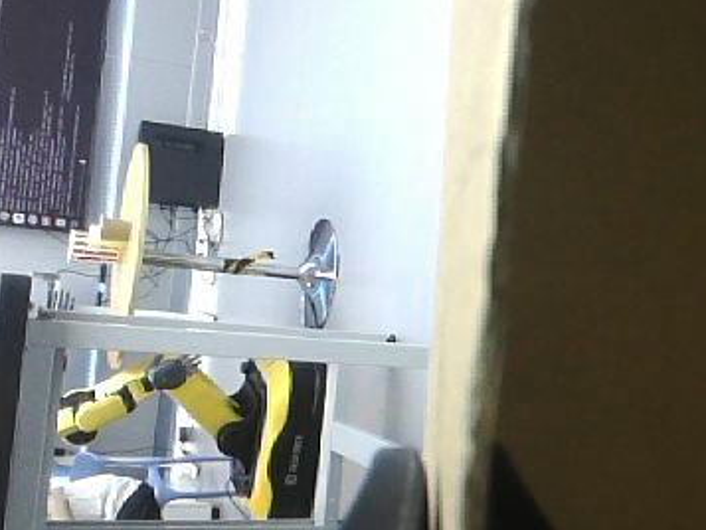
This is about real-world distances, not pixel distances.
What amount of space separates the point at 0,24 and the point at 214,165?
125.2 cm

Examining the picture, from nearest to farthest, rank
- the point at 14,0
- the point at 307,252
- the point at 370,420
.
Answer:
1. the point at 370,420
2. the point at 307,252
3. the point at 14,0

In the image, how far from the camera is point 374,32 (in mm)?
3366

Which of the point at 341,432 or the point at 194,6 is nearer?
the point at 341,432

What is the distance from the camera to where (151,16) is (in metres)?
5.31

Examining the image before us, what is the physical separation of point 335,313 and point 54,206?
2392 mm

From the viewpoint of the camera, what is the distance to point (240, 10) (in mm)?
5301

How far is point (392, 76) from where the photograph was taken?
3.16m

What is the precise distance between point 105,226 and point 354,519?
11.591 ft

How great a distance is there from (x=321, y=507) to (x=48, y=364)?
1.67 meters

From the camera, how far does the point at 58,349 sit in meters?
1.76

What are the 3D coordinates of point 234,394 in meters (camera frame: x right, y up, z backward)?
(-0.438, -0.483, -3.690)

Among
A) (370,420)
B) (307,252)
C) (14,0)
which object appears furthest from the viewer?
(14,0)

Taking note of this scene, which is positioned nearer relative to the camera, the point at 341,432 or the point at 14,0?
the point at 341,432

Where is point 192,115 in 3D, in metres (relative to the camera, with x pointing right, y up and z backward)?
(-0.864, 0.813, -5.402)

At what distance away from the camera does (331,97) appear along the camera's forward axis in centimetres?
377.4

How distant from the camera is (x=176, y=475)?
174.29 inches

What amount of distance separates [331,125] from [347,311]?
31.09 inches

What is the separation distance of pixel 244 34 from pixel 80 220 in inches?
51.62

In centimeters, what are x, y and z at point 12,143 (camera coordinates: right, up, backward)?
(-173.5, 62.6, -520.9)

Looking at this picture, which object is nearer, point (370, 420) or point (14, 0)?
point (370, 420)

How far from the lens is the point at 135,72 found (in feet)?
17.39

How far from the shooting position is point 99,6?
527.2 centimetres
